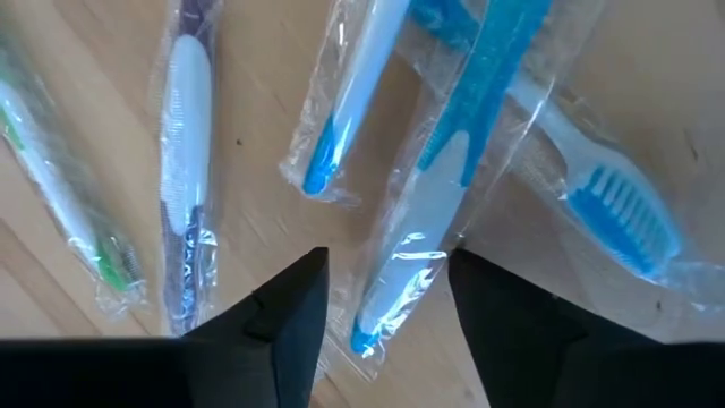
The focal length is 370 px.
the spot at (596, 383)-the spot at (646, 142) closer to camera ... the spot at (596, 383)
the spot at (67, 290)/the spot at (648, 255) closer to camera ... the spot at (648, 255)
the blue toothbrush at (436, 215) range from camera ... 94 mm
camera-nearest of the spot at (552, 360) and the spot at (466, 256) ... the spot at (552, 360)
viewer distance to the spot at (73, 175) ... 128 mm
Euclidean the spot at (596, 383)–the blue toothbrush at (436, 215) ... 49 mm
